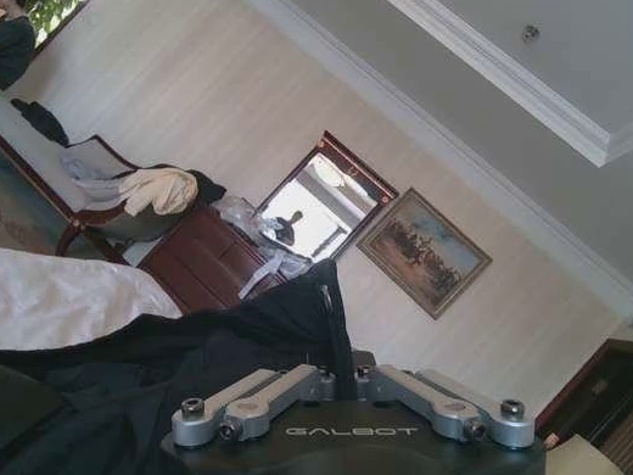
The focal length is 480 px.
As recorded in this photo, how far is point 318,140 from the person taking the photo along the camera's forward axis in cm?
380.0

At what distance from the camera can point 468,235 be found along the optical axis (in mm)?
3593

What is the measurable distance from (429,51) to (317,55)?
1.204 metres

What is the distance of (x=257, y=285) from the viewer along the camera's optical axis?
10.370ft

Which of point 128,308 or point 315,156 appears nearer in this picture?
point 128,308

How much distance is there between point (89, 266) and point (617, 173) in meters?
2.580

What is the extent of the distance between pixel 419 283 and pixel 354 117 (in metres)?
1.394

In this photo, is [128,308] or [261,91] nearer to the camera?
[128,308]

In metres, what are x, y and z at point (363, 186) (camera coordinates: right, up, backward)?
(0.356, 0.385, -3.657)

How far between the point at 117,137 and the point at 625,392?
167.90 inches

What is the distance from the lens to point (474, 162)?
143.68 inches

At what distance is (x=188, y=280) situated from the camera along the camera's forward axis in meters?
3.224

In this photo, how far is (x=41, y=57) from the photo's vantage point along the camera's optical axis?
411.3cm

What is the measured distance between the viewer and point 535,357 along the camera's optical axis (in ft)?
11.245

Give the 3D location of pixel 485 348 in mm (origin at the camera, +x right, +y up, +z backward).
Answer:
(1232, -816, -3467)

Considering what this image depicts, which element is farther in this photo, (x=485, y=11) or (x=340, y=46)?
(x=340, y=46)

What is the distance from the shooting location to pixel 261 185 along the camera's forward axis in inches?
149.09

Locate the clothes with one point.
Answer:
[307,320]
